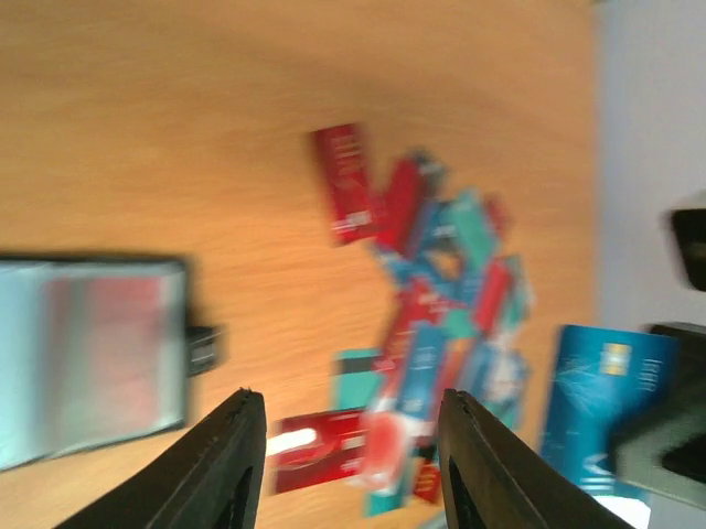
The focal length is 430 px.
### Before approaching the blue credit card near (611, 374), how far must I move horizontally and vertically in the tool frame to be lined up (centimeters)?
right: 9.0 cm; down: 2.8 cm

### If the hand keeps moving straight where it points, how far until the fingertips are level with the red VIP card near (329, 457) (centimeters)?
16.5 cm

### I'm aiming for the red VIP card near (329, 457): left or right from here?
left

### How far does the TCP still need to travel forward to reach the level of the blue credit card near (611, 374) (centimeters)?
4.7 cm

